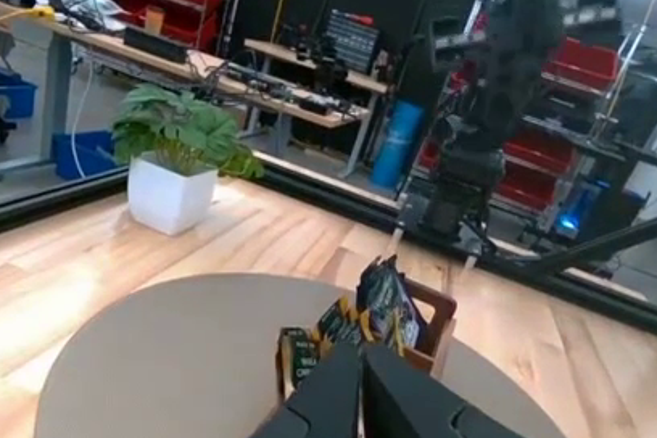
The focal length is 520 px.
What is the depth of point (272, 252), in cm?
57.3
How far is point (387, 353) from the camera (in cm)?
9.9
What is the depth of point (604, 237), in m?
0.682
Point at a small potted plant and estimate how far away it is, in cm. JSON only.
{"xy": [174, 132], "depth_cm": 47.1}
